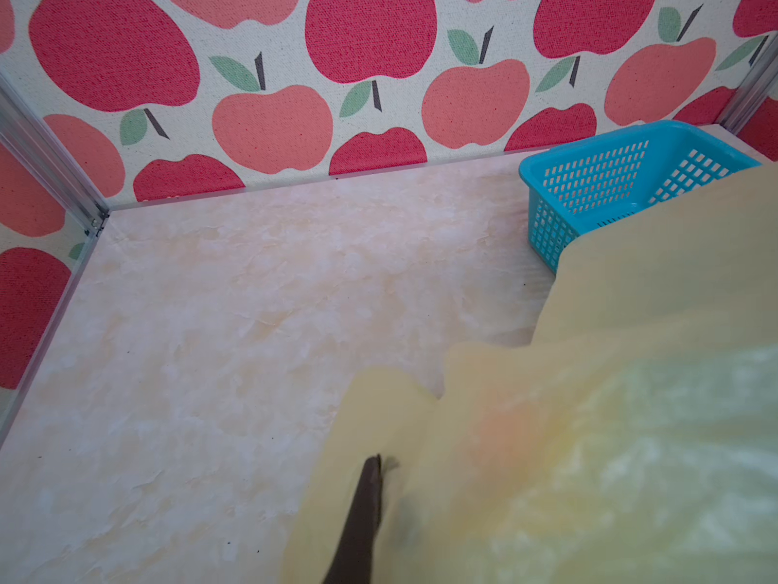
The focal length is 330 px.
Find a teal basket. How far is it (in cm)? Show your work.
Position in the image: (610, 175)
Endpoints: (528, 221), (701, 130)
Apparent size = √((701 − 528)² + (221 − 130)²) = 195 px
True size ≈ 25.3 cm
Distance from the camera = focal length × true size ÷ apparent size = 330 × 25.3 ÷ 195 = 42.8 cm
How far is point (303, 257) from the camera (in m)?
0.47
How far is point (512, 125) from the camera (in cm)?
59.9
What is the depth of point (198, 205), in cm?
53.9
